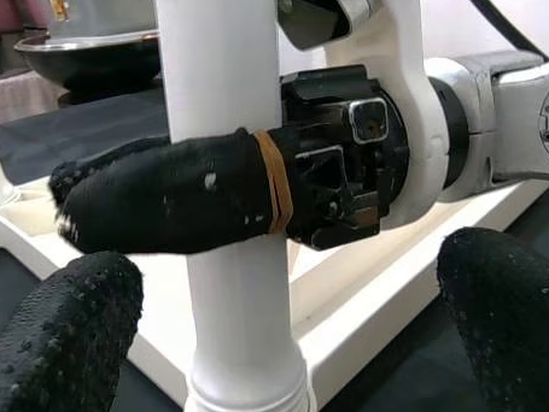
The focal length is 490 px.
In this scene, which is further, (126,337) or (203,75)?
(203,75)

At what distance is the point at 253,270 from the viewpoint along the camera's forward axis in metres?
0.148

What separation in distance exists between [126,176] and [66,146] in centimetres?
53.3

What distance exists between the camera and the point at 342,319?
226 mm

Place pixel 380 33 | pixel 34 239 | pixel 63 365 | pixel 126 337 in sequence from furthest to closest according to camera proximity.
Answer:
pixel 34 239, pixel 380 33, pixel 126 337, pixel 63 365

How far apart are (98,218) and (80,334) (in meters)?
0.045

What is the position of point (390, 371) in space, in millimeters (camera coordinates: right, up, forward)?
(55, -79, 232)

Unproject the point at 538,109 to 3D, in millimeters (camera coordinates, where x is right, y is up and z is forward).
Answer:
(99, 36, 188)

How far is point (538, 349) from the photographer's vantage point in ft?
0.240

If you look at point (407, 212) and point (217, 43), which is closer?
point (217, 43)

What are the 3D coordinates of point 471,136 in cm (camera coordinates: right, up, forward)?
(7.7, 2.7, 19.5)

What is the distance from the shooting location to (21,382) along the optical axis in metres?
0.059

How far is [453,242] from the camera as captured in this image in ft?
0.322

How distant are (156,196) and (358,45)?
0.320ft

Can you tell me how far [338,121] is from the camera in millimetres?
144

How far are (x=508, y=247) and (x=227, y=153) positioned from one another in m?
0.066

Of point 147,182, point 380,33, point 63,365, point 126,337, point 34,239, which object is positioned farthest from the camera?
point 34,239

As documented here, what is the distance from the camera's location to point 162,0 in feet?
0.443

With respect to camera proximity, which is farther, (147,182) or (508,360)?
(147,182)

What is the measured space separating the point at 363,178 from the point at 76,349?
4.09 inches

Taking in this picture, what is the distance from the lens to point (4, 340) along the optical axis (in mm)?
65

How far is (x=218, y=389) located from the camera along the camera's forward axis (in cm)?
16.8

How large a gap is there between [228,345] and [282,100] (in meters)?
0.081
